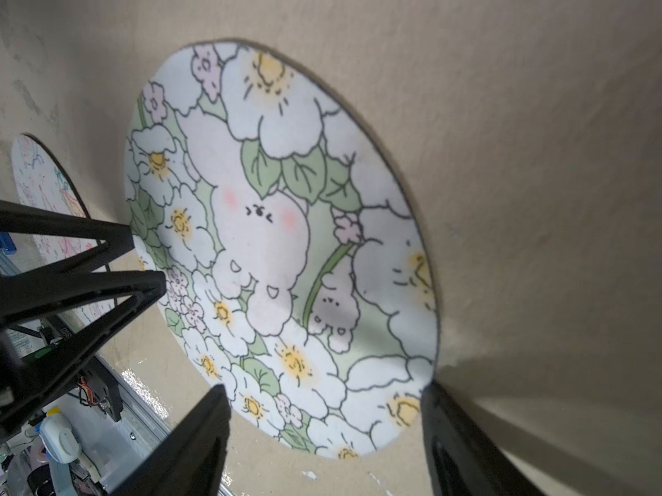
viewer distance to the spot at pixel (288, 122) (centimetres): 9.2
nearer to lens (the spot at pixel (634, 289) / the spot at pixel (129, 441)): spot at pixel (634, 289)
the spot at pixel (32, 191) range from camera (centimetres): 25.0
the spot at pixel (135, 91) depth from viewpoint (centimetres): 12.8
the spot at pixel (414, 439) depth (from camera) (centimetres): 10.8
line length the spot at pixel (634, 289) to the spot at pixel (32, 191) (centimetres): 39.4
est. distance the spot at pixel (129, 441) to the spot at pixel (135, 91) (centimetres): 42.1
